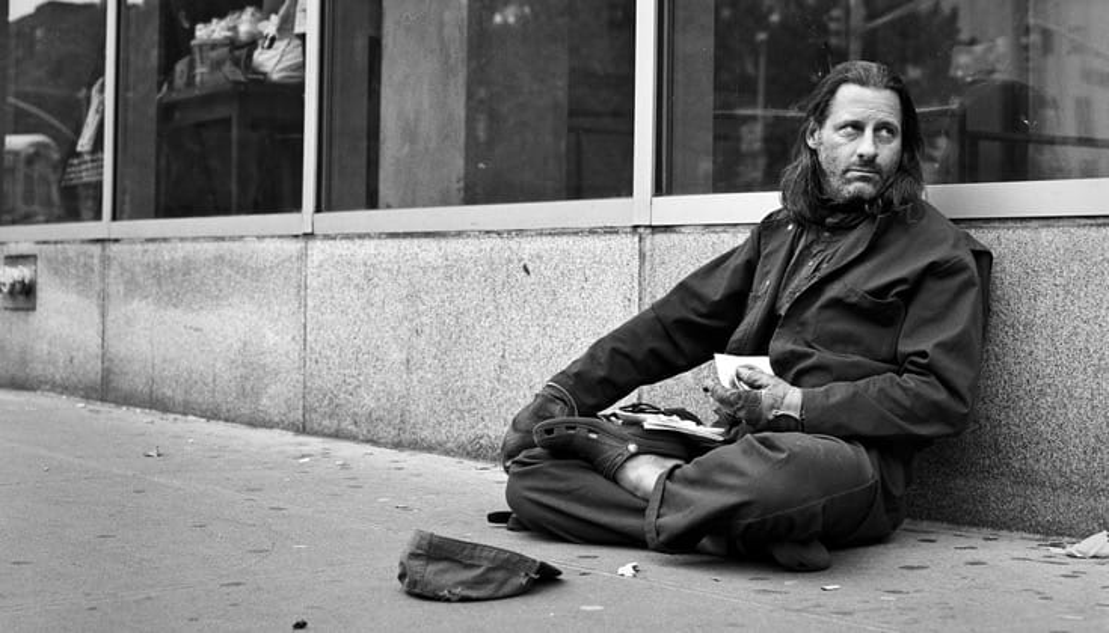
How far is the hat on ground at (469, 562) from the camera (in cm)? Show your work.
Edge pixels: (406, 545), (560, 578)
True size ≈ 36.9 cm
Size in pixels = √((560 − 406)² + (578 − 545)²) = 157 px
Focal length ≈ 1590 px
Distance = focal length × true size ÷ size in pixels = 1590 × 36.9 ÷ 157 = 373.7 cm
